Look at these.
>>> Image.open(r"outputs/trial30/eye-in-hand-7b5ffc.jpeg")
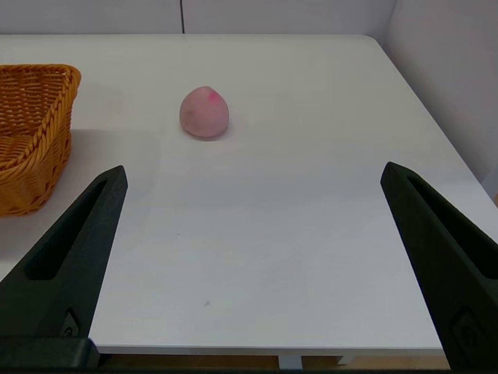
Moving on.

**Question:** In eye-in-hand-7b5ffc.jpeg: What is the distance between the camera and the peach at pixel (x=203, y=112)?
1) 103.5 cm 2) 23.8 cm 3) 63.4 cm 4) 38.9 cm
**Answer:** 4

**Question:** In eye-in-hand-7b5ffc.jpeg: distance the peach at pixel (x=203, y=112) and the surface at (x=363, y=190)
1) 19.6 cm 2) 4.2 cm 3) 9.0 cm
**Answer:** 1

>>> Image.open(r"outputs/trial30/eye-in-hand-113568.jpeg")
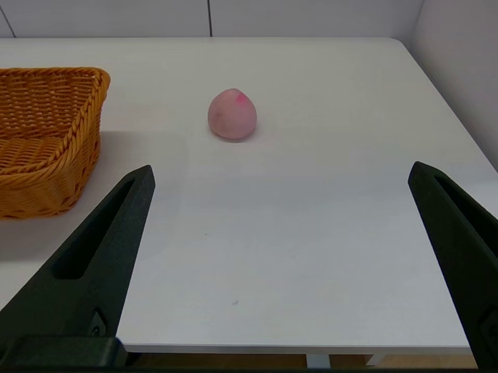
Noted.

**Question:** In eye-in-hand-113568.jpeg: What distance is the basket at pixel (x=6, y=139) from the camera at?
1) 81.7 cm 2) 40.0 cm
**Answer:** 2

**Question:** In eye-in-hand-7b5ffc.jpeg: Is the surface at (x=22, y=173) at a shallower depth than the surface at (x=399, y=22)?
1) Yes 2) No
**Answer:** 1

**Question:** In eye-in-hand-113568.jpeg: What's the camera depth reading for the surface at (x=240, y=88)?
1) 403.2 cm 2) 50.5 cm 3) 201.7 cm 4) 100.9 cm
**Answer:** 2

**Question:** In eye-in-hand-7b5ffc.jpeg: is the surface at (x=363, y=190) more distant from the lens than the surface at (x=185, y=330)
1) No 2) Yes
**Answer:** 2

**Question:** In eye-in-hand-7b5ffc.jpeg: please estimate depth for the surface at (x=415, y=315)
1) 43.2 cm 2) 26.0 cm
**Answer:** 2

